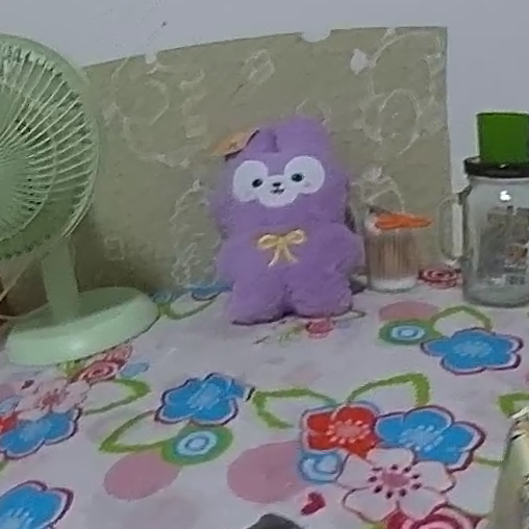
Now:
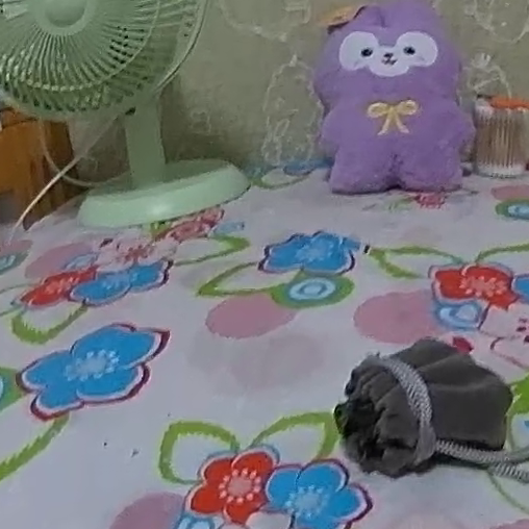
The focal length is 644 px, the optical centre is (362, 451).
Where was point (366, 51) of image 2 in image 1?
[256, 181]
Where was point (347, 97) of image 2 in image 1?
[239, 230]
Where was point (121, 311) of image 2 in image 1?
[35, 467]
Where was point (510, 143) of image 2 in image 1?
[400, 257]
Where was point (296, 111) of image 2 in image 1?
[201, 235]
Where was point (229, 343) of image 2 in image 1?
[122, 504]
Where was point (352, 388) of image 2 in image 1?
out of view
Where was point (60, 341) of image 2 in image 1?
out of view
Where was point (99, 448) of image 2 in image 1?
out of view
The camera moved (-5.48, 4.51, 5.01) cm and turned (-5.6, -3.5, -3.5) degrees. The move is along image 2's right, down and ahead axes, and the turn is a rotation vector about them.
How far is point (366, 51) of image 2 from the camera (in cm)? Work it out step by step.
Match in image 1: (256, 181)
Lens distortion: too large to triangulate
Depth ≈ 52.1 cm
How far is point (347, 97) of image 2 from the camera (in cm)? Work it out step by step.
Match in image 1: (239, 230)
Lens distortion: too large to triangulate
Depth ≈ 52.9 cm
